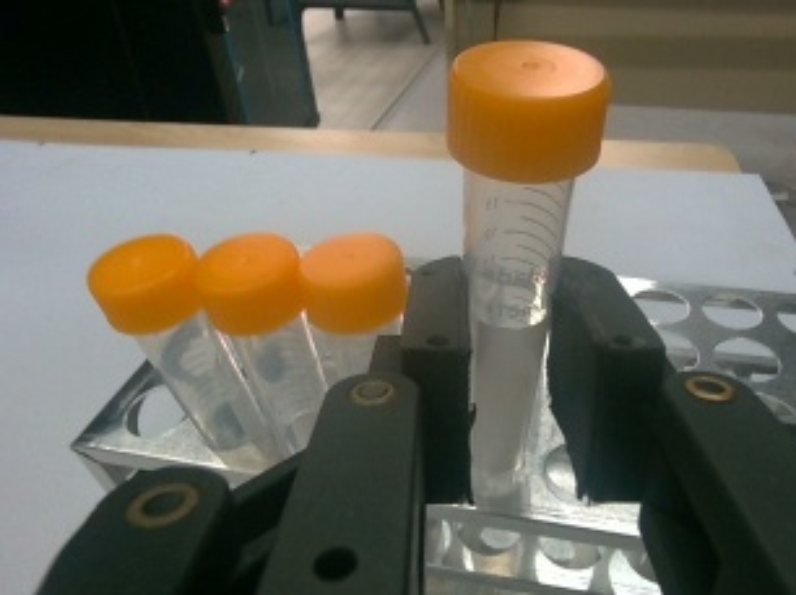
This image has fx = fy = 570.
> To find the orange-capped tube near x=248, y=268 in a copy of this photo rotated 180 degrees, should you look on the left or right?
right
> If the two vertical halves of the frame changed places, would the orange cap near x=141, y=276 be found to the right of the centre line?
yes
